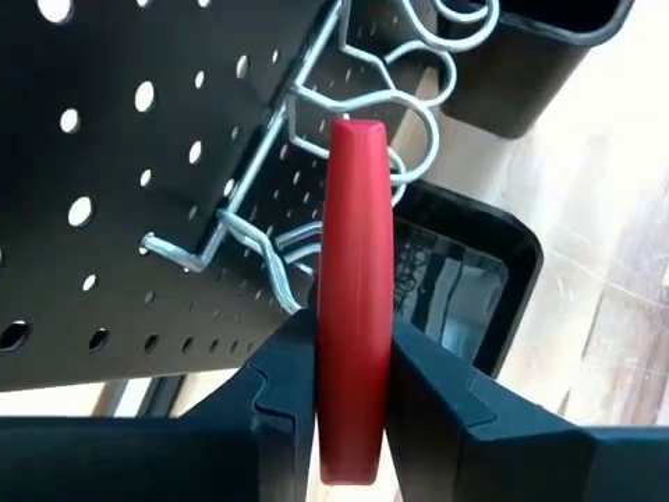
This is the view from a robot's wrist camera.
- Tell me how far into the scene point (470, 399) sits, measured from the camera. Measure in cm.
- 6.5 centimeters
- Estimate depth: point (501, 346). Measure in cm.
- 26.9 centimeters
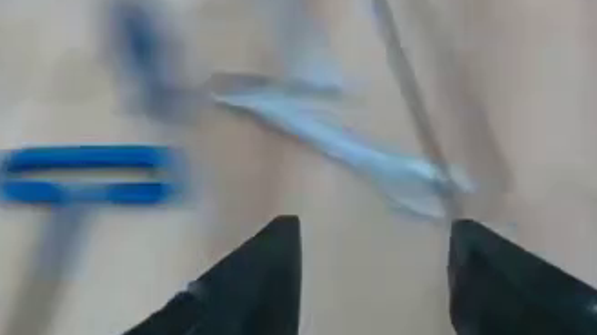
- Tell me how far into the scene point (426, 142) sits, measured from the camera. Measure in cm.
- 25.7 centimeters
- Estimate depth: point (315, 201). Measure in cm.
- 25.4 centimeters
